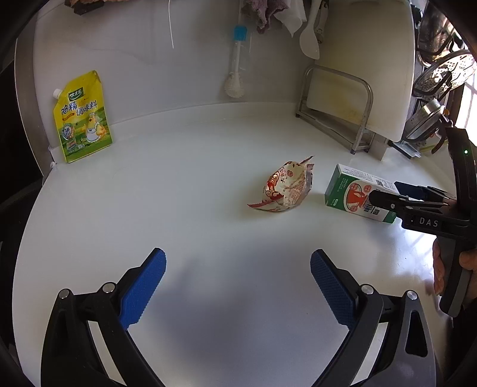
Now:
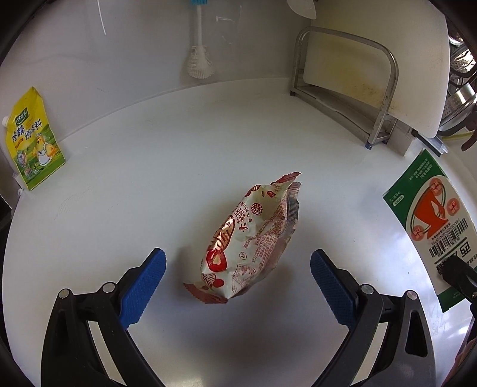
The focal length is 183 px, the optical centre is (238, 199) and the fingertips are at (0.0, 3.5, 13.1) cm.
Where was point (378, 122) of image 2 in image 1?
[358, 135]
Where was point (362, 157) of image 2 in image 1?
[348, 160]
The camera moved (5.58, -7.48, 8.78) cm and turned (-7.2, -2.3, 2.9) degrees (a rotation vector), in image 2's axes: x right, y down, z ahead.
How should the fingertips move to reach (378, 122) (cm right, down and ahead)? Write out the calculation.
Match in image 1: (358, 135)
Lens distortion: too large to triangulate
Depth ≈ 19.2 cm
Right of the camera ≈ 20.5 cm
Down from the camera ≈ -11.2 cm
Offset = (right, down, depth) - fingertips = (20.5, -11.2, 19.2) - (0.0, 3.5, 13.1) = (20.5, -14.7, 6.1) cm
Between the fingers? no
